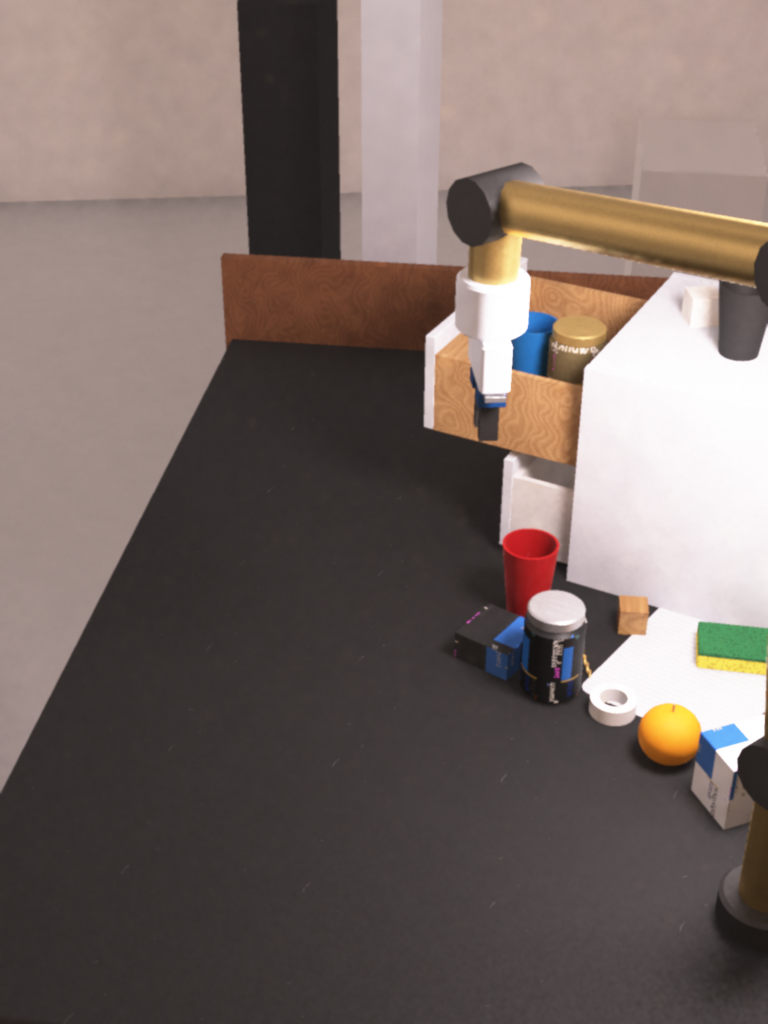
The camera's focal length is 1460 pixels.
Estimate the true distance between the cube @ column 632, row 615 and the block @ column 701, row 306. Answer in feet.
Answer:
1.3 ft
Estimate the true distance between the box @ column 492, row 641 and the point at column 133, row 5. Answer in feet.
Answer:
11.1 ft
Estimate the true distance between the cup @ column 740, row 322 and the point at column 245, row 344. Answer in feet.
Answer:
3.2 ft
Estimate the true distance between the point at column 587, row 441 and the point at column 615, row 565. Answer in feet.
Answer:
0.6 ft
Estimate the true distance between the point at column 749, row 204 and the point at column 116, row 829. Answer in feet.
Answer:
8.3 ft
